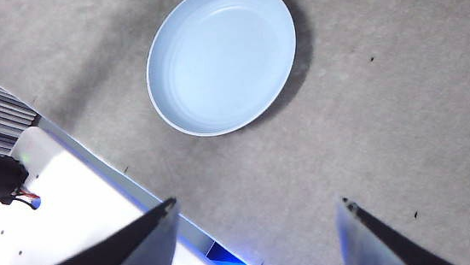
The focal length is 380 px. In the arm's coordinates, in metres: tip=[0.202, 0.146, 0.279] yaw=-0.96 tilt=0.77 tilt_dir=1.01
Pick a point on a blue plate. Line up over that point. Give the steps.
Blue plate: at (222, 55)
Spot straight below the gripper: (358, 245)
Gap right in the image ≈ -0.152 m
Gap up in the image ≈ 0.230 m
Image right, in the arm's axes = (cos(yaw), sin(yaw)) = (cos(-0.96), sin(-0.96)) = (0.574, -0.819)
Image up, in the arm's axes = (-sin(yaw), cos(yaw)) = (0.819, 0.574)
Move = gap right × image right + gap up × image up = -0.152 × (0.574, -0.819) + 0.230 × (0.819, 0.574) = (0.101, 0.257) m
Target = tip + move = (0.202, 0.146) + (0.101, 0.257) = (0.303, 0.403) m
Length of the move = √(0.101² + 0.257²) = 0.276 m
Lined up already (within 0.02 m)? 0.276 ≥ 0.02, so no
